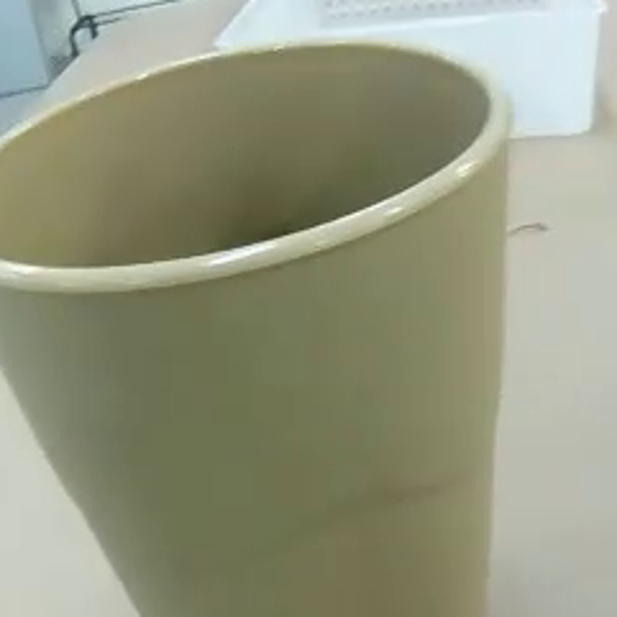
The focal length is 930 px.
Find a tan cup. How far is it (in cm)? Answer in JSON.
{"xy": [229, 267], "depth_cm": 10.1}
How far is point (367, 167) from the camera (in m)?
0.17
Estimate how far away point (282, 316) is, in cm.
10.6
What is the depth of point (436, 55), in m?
0.15
